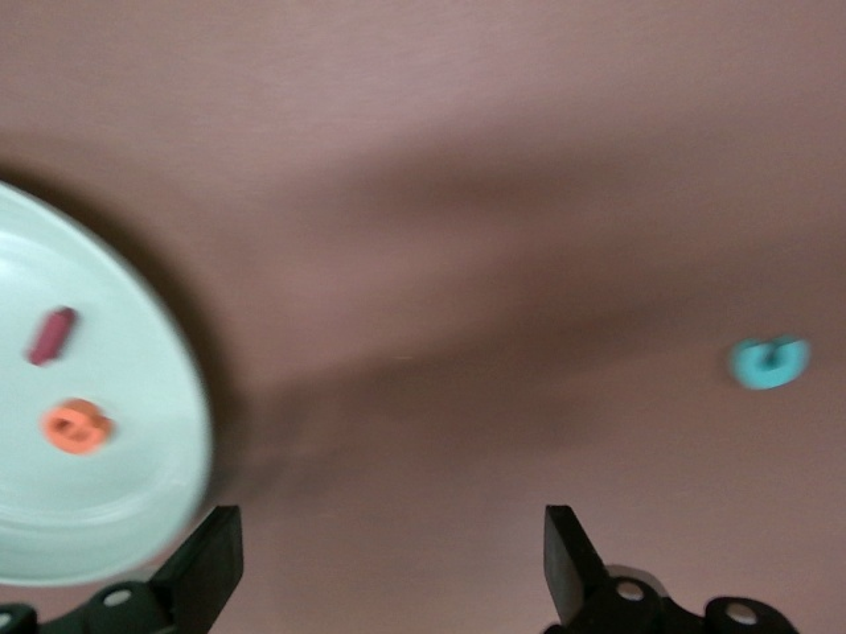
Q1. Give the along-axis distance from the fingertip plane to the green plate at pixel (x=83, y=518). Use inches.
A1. ~3.1 inches

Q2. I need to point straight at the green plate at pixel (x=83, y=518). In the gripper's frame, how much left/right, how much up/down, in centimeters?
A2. Left 15.7 centimeters, down 4.0 centimeters

